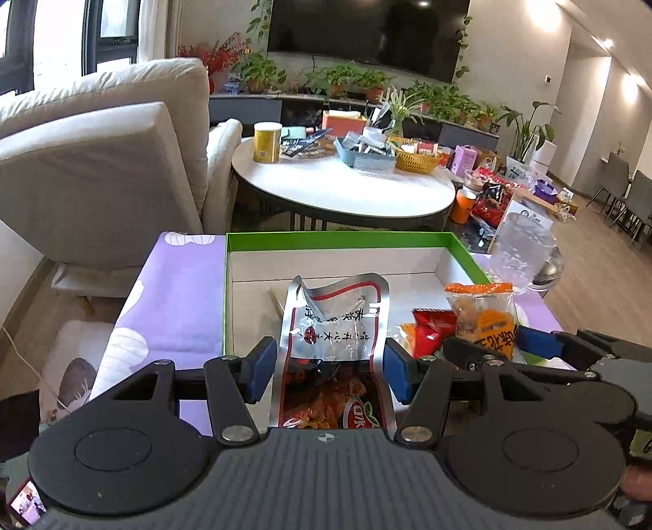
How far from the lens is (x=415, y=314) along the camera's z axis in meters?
0.231

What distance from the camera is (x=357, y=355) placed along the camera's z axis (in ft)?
0.465

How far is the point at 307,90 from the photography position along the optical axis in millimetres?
2055

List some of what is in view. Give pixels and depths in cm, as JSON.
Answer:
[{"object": "red snack bag", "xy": [431, 330], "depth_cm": 22.6}, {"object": "green box", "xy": [338, 241], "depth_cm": 33.2}, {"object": "purple flowered tablecloth", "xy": [179, 302], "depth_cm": 30.4}, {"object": "silver foil snack pouch", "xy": [333, 326], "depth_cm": 14.9}]

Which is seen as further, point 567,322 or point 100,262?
point 567,322

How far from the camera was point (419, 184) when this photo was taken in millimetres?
906

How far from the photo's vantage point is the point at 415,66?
201.8 centimetres

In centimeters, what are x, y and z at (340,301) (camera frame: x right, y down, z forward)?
(0.7, 1.3, 15.4)

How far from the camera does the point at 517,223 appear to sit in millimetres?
381

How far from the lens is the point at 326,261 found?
34.5 cm

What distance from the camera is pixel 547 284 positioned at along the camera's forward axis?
347 millimetres

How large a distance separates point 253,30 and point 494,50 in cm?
209.3

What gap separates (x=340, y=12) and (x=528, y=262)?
92.63 inches

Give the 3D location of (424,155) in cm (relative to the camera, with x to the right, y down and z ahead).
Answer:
(32.6, -39.7, 93.1)

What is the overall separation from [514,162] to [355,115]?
84.39 inches

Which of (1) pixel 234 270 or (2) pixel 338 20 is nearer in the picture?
(1) pixel 234 270

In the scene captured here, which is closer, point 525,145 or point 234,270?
point 234,270

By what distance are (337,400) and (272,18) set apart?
8.174 ft
